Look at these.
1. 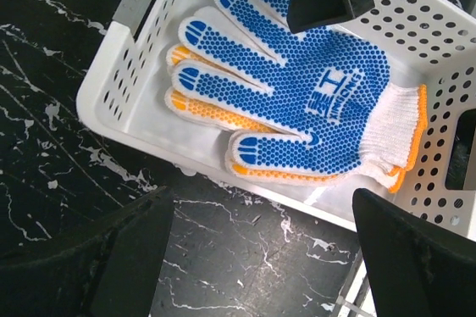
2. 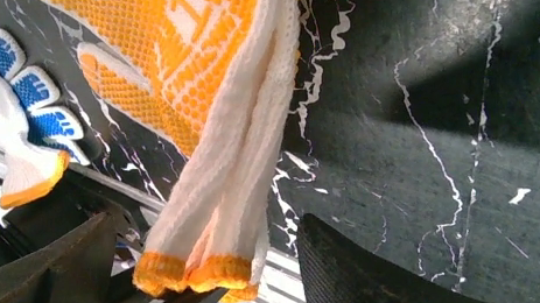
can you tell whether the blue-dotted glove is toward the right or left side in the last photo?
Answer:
left
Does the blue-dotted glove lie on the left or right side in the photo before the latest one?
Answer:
right
